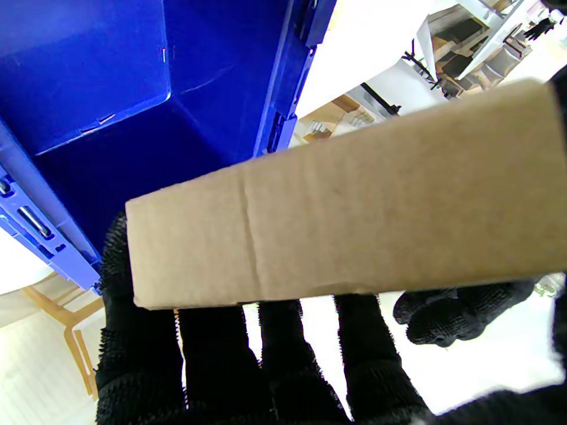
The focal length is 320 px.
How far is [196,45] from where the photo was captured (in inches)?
11.44

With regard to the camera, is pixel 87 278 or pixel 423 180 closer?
pixel 423 180

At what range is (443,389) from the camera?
0.664 meters

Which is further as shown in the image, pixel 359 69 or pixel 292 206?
pixel 359 69

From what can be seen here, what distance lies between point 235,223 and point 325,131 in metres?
1.120

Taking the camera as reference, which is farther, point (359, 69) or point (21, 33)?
point (359, 69)

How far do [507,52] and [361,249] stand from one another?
3093mm

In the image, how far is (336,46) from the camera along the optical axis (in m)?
0.565

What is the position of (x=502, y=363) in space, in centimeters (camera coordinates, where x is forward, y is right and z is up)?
(74.5, 54.1, -37.3)

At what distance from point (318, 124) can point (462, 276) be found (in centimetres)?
115.9

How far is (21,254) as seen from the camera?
404 mm

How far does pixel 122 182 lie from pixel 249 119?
0.137 m

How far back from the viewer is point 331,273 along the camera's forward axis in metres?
0.070

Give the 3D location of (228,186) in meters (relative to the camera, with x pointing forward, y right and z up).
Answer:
(0.081, -0.013, 0.006)

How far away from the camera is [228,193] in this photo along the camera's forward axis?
0.267ft

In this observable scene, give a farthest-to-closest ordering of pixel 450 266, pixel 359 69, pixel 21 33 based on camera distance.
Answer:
pixel 359 69, pixel 21 33, pixel 450 266

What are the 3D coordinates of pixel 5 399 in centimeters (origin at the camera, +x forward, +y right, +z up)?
(53.3, -43.8, -29.7)

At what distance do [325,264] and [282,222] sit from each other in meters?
0.014

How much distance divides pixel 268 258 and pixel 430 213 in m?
0.038

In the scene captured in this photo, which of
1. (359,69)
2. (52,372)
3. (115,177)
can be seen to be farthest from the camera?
(359,69)

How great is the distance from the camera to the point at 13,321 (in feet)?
1.989

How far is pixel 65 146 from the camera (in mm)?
326

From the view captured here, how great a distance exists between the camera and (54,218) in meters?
0.177
